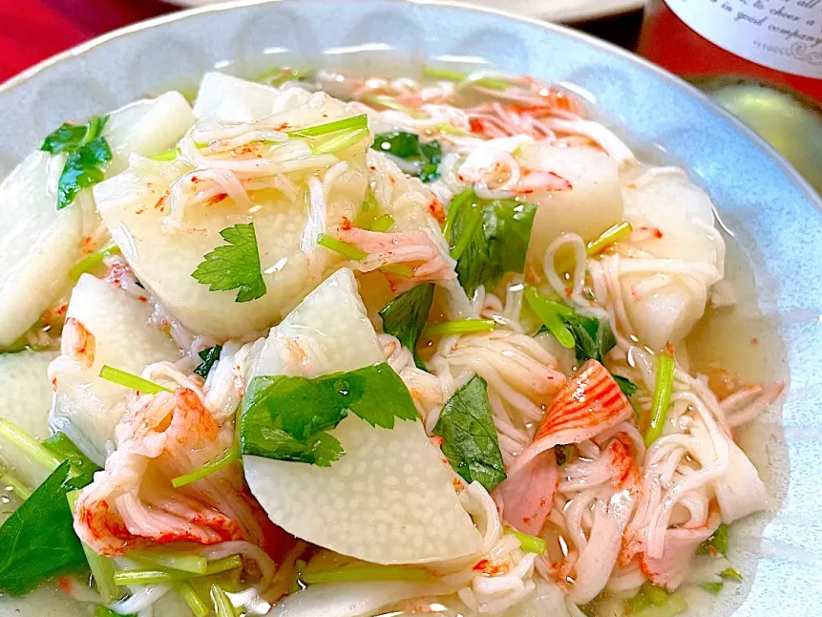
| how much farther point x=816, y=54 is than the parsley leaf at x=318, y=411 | 7.1 cm |
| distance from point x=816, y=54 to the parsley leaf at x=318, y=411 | 17.0 cm |
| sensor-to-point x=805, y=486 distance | 30.2 cm |
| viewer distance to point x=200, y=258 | 29.2 cm |
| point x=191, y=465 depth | 28.5 cm |
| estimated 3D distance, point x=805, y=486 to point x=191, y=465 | 14.0 cm |
